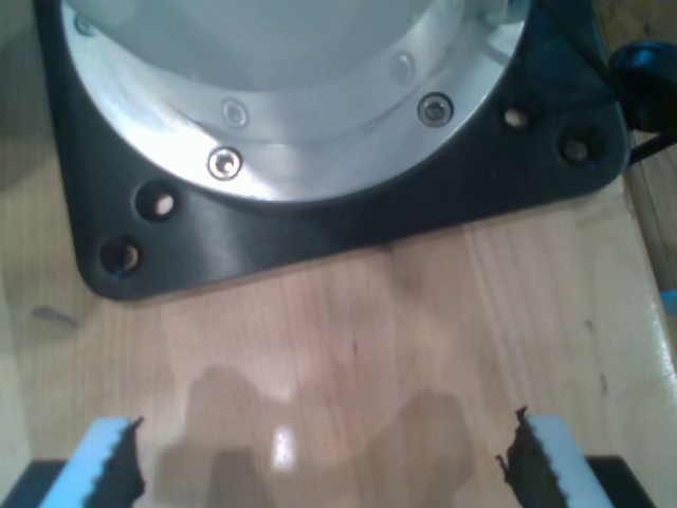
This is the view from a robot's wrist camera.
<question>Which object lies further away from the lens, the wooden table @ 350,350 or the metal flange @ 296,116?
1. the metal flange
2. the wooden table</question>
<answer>2</answer>
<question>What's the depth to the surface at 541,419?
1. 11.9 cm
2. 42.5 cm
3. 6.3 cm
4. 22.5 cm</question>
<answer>1</answer>
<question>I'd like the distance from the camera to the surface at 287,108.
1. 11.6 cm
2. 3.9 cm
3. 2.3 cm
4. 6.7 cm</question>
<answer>1</answer>
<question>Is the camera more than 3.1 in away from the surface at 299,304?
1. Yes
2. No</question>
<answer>1</answer>
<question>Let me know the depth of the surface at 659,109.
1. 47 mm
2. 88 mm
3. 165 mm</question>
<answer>3</answer>
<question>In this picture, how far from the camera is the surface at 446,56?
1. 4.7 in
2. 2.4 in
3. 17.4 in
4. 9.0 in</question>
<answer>1</answer>
